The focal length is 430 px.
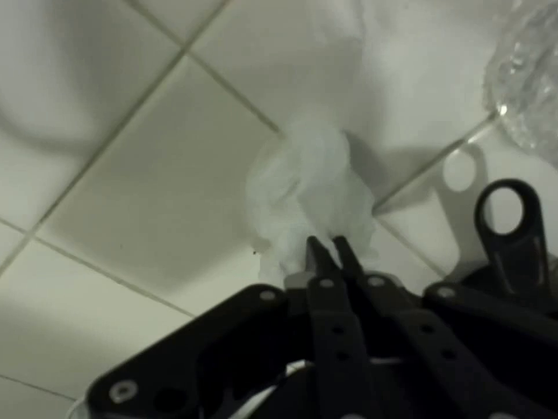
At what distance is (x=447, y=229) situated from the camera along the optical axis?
0.22 meters

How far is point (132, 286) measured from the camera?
0.21m

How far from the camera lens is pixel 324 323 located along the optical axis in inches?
3.95

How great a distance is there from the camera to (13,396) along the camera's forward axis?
0.26 metres

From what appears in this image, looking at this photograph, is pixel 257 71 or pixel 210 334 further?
pixel 257 71

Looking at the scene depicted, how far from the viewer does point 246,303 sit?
115 mm

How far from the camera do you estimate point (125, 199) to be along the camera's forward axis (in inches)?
7.21

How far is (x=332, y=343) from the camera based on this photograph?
3.67 inches

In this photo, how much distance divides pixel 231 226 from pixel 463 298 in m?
0.11

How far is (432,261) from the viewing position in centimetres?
23.3

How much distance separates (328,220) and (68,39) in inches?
4.53

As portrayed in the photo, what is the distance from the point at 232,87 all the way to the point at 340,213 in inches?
2.60

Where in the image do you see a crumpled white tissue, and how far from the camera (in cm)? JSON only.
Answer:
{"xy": [305, 174], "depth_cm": 17.4}

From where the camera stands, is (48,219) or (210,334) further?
(48,219)

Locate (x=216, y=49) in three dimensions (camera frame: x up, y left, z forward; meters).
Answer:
(0.057, 0.022, 0.151)

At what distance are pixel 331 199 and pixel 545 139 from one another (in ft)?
0.33

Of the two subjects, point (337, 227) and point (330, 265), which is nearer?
point (330, 265)

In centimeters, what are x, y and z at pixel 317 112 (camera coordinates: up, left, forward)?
(3.9, -1.5, 17.2)
